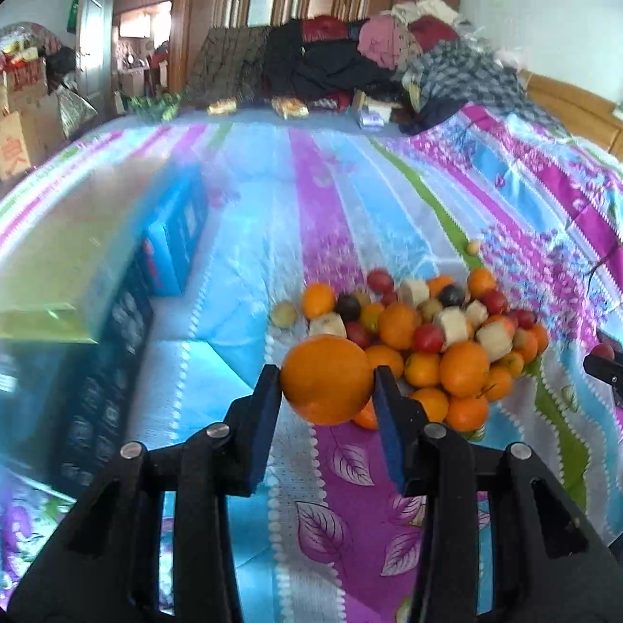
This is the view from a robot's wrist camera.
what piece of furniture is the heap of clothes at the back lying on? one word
Bed

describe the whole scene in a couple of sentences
A black two-jaw gripper holds a round orange fruit above a colourful striped and floral cover, with a pile of mixed fruit and pale chunks just behind it. Boxes stand on the left, and a heap of clothes lies at the back near an open doorway.

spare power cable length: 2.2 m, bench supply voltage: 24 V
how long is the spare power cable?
2.2 m

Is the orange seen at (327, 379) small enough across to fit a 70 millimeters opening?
yep

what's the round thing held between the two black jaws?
an orange

